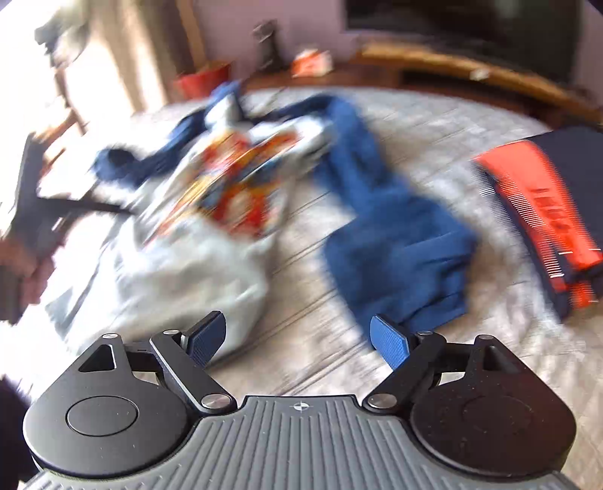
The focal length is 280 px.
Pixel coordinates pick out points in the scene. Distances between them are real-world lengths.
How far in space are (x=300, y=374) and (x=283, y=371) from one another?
0.042ft

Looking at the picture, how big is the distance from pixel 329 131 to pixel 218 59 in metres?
1.16

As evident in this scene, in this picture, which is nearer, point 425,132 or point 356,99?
point 425,132

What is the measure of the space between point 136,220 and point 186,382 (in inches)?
12.22

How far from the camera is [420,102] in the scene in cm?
48.0

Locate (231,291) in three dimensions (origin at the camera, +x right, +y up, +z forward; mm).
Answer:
(-59, -32, 234)

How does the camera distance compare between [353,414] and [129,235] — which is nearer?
[353,414]

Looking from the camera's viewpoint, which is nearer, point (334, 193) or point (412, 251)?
point (412, 251)

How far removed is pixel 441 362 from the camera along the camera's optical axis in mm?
79

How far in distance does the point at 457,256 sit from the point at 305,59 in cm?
106.0

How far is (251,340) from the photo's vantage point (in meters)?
0.21

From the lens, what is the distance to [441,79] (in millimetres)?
526

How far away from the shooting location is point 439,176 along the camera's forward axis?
331 mm

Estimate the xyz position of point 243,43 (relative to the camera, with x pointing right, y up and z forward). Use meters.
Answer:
(-0.271, 0.996, 1.048)

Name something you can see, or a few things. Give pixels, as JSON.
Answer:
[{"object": "orange-navy garment", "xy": [547, 211]}]

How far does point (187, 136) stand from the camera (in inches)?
17.04

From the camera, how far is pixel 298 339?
0.21m

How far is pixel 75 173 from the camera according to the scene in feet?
1.44
